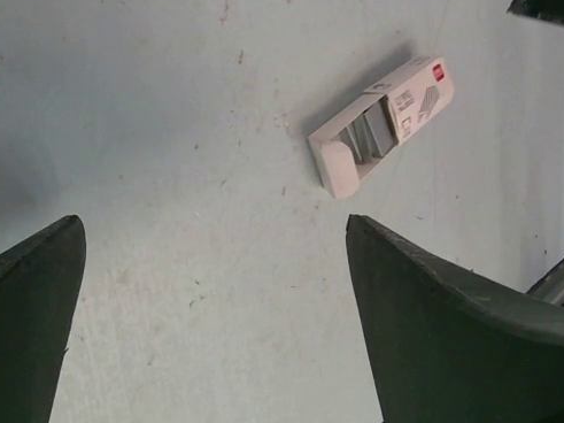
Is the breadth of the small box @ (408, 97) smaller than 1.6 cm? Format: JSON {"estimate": false}
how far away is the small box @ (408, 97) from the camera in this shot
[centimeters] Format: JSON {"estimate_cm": 24.9}
